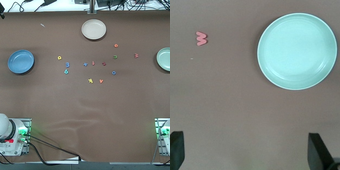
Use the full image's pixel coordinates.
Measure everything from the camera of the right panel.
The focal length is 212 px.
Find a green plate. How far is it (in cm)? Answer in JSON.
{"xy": [297, 51], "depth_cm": 54.3}
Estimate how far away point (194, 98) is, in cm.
59.0
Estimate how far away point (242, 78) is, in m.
0.572
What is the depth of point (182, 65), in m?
0.561
